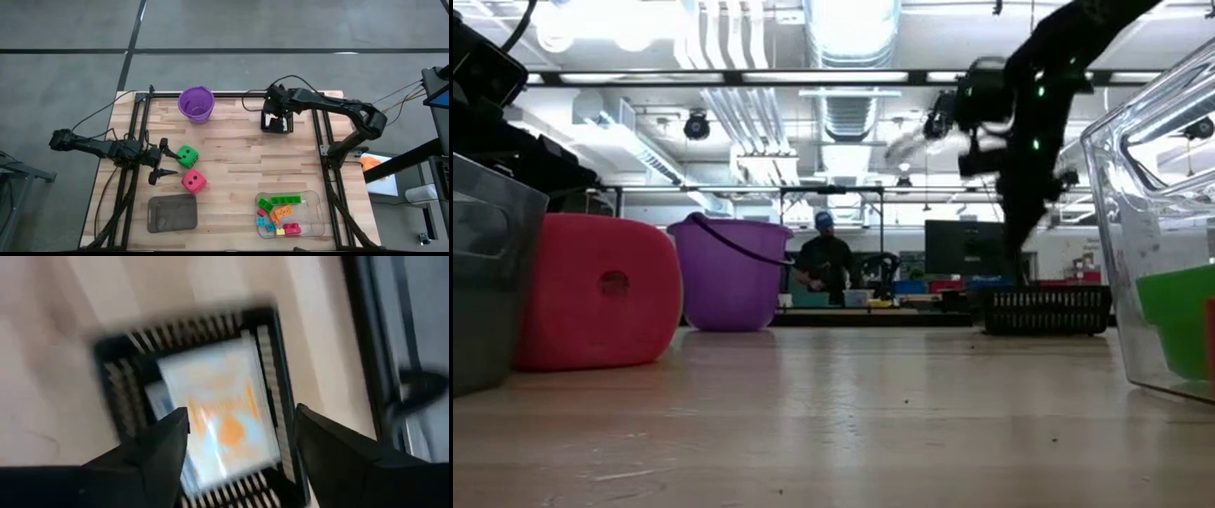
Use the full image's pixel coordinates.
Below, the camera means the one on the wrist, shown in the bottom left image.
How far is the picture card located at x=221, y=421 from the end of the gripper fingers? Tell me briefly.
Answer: The gap from the gripper tips to the picture card located at x=221, y=421 is around 0.058m.
